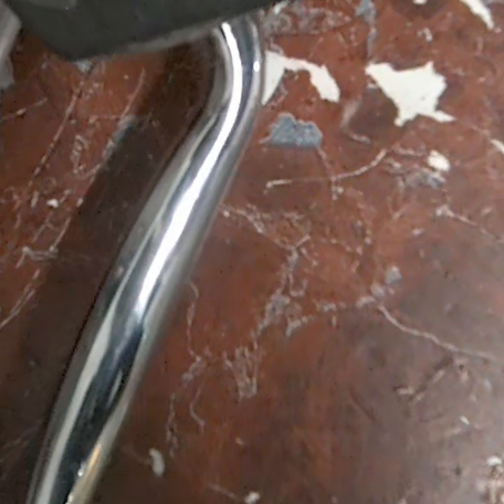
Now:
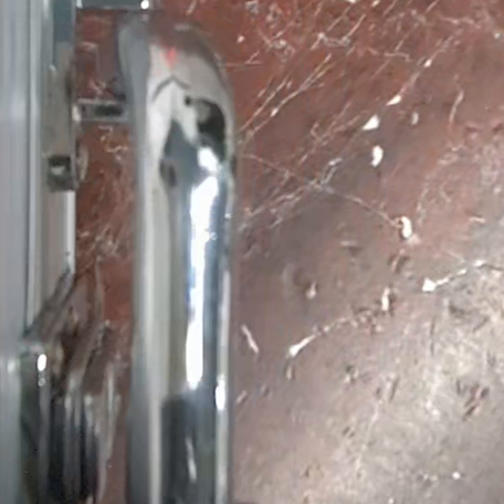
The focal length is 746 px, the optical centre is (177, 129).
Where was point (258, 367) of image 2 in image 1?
out of view
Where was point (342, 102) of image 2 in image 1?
[58, 322]
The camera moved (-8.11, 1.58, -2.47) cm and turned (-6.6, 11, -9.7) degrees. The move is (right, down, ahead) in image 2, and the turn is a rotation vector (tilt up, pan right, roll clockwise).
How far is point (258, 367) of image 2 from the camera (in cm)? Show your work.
In image 1: out of view, so can't triangulate
Depth ~ 15.0 cm
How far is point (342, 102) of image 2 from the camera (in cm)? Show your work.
In image 1: (58, 322)
Lens distortion: small, but non-square pixels can throw off triangulation
Depth ~ 14.9 cm
